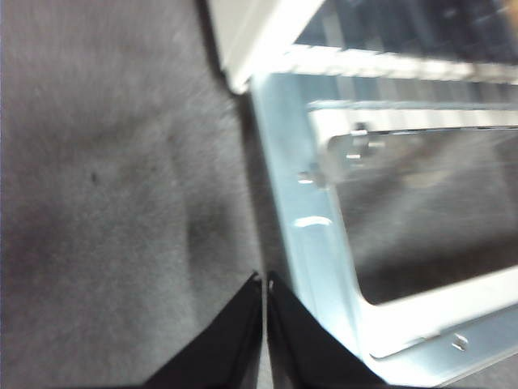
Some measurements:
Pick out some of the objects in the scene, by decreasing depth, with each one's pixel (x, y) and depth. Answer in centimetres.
1. light blue metal frame: [320, 264]; 16.6 cm
2. white plastic panel: [250, 34]; 15.9 cm

